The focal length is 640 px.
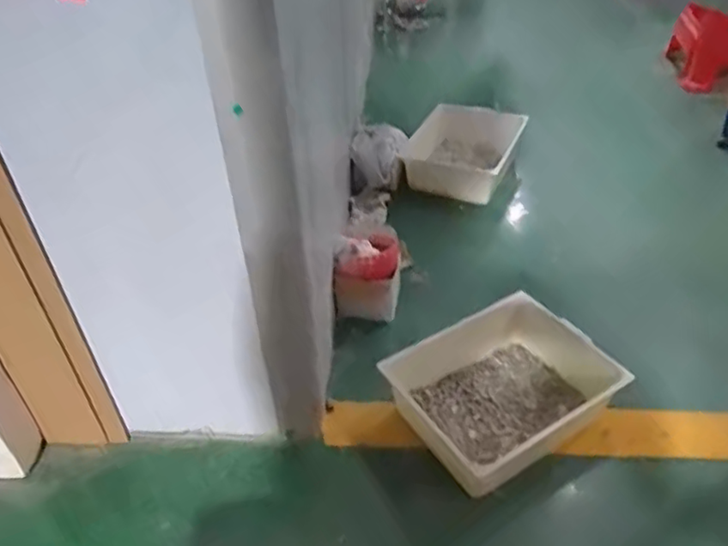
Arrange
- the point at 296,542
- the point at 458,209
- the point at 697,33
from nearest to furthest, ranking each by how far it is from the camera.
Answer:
the point at 296,542 → the point at 458,209 → the point at 697,33

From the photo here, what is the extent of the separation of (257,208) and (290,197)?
0.161ft

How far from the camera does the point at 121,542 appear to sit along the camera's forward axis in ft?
3.491

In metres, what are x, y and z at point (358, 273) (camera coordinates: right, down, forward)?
(-0.011, 0.001, 1.328)

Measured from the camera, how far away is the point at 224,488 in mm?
1099

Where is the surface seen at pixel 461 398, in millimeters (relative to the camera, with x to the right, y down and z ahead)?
(187, 241, 1223)

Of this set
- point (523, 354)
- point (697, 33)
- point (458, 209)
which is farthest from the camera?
point (697, 33)

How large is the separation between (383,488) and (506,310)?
415mm

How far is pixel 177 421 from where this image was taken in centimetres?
114.2

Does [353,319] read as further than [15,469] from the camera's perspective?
Yes

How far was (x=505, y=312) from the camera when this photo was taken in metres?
1.261

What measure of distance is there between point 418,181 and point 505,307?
62.5 centimetres

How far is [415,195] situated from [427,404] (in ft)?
2.446

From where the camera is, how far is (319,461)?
112.3 centimetres

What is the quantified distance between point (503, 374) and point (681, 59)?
1.750 meters

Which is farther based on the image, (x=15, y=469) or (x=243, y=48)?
(x=15, y=469)

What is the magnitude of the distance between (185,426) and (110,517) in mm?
186

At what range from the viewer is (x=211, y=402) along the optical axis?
1133 mm

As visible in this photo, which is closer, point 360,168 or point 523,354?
point 523,354

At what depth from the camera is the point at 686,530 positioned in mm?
1036

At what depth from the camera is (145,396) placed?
3.543 feet

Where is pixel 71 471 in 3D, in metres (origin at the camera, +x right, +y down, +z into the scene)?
(-0.517, 0.351, 1.136)

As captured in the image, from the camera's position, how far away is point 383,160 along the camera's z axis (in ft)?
6.052
